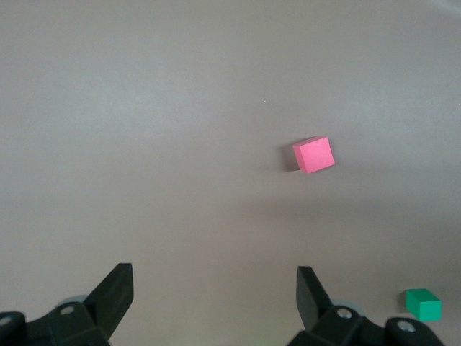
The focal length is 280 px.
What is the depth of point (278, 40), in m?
0.589
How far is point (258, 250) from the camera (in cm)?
66.0
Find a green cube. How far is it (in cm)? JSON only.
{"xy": [423, 304], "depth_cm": 63.5}
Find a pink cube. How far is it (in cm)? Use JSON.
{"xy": [312, 151], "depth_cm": 56.6}
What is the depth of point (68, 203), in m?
0.633
